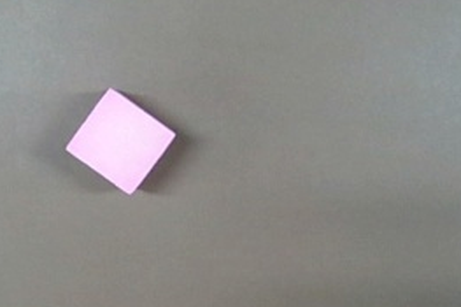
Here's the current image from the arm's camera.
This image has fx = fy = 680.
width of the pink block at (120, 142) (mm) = 63
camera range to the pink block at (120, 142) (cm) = 53
